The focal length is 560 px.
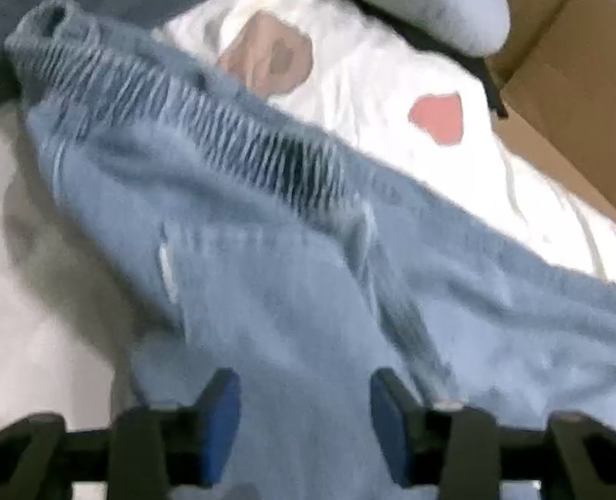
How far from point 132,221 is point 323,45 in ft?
0.845

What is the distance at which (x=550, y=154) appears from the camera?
654 millimetres

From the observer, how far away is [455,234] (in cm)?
40.1

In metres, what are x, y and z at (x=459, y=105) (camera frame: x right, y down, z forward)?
(0.140, -0.133, 0.499)

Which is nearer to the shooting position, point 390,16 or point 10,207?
point 10,207

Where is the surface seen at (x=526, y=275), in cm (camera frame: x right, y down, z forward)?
(16.7, 1.9, 41.1)

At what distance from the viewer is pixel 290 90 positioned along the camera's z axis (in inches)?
17.26

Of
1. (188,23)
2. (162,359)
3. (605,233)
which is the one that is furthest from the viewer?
(605,233)

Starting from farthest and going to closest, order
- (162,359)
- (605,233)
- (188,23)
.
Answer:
(605,233) > (188,23) > (162,359)

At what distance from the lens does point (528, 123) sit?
0.685 meters

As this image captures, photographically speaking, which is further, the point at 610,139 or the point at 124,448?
the point at 610,139

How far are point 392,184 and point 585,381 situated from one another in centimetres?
21.6

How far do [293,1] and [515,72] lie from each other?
0.330 m

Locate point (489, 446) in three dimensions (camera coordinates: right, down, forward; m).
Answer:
(0.029, 0.032, 0.084)

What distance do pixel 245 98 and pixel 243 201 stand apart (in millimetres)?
105

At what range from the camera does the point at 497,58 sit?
654mm

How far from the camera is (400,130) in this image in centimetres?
46.1

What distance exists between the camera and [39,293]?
270mm

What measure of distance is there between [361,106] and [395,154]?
1.90 inches

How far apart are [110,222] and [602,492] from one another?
0.267m

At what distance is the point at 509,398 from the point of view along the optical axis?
14.52 inches

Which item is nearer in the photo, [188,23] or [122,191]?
[122,191]

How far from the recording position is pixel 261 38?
1.462ft
